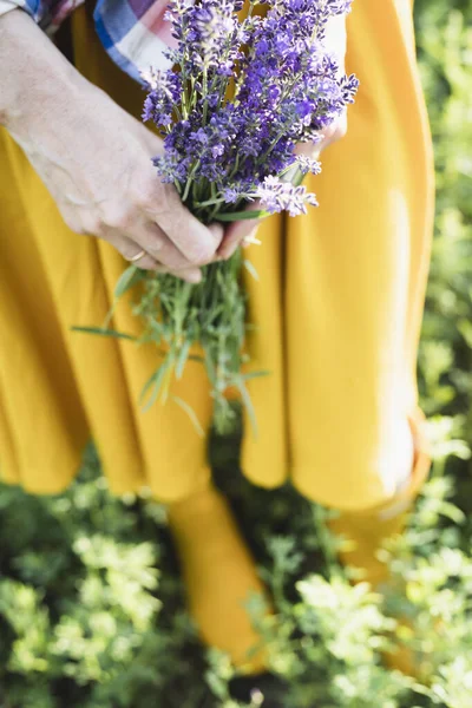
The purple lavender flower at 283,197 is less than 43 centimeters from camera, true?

nope

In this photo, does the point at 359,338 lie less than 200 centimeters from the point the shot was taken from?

yep

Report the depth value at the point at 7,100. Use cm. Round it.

83 centimeters

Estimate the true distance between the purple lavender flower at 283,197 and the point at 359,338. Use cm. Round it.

35 centimeters

